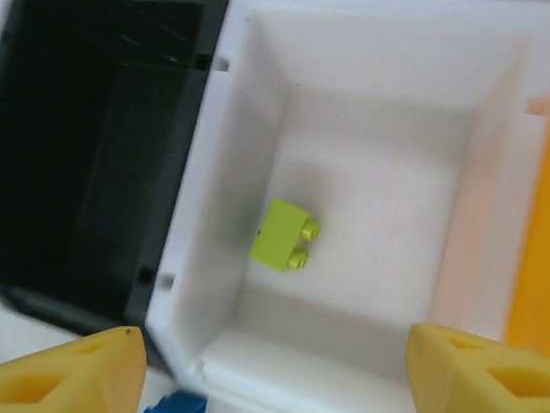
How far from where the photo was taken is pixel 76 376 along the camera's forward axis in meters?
0.067

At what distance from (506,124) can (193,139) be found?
11.3 cm

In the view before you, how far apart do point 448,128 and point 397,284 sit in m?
0.084

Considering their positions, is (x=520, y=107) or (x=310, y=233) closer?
(x=520, y=107)

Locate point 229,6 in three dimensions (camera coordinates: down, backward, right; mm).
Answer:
(-80, -154, -18)

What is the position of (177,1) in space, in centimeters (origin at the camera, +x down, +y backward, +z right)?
(-8.6, -16.1, -4.1)

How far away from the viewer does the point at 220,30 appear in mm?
154

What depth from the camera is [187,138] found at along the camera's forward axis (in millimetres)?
153

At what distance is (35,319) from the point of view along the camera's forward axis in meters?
0.205

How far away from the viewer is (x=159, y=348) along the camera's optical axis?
6.33 inches

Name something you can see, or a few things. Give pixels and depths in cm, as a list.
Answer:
- white container [382, 138]: 20.7 cm
- black container [83, 138]: 23.6 cm

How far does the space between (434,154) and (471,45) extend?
0.065 metres

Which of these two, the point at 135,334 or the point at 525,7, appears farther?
the point at 525,7

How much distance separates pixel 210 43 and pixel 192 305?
106 mm

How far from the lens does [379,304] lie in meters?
0.201

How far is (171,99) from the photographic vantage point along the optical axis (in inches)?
9.47

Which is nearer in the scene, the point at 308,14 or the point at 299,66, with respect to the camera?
the point at 308,14

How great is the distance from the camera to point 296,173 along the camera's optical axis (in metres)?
0.216
